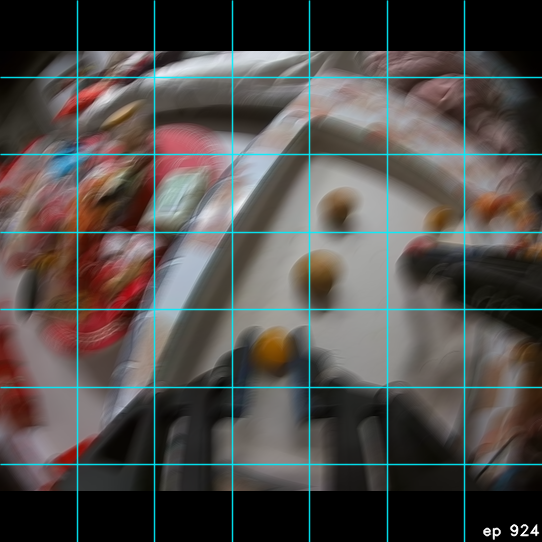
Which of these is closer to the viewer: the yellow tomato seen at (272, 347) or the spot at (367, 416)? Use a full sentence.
Of the yellow tomato seen at (272, 347) and the spot at (367, 416), the camera is closer to the spot at (367, 416).
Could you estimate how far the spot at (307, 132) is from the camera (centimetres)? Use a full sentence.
The depth of the spot at (307, 132) is 17.2 cm.
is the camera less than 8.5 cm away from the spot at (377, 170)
no
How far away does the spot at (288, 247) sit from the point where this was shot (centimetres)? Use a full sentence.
Measured from the camera, the spot at (288, 247) is 15.2 cm away.
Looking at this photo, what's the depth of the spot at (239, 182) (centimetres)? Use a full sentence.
The estimated depth of the spot at (239, 182) from the camera is 17.9 cm.
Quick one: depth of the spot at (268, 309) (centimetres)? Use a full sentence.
The photo places the spot at (268, 309) at a depth of 13.7 cm.
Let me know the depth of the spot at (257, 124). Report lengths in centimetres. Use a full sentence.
The depth of the spot at (257, 124) is 100.2 cm.
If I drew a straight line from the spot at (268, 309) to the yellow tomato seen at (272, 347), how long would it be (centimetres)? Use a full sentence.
The distance of the spot at (268, 309) from the yellow tomato seen at (272, 347) is about 3.3 cm.
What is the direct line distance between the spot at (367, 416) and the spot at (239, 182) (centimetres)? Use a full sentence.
The real-world distance between the spot at (367, 416) and the spot at (239, 182) is approximately 19.8 cm.
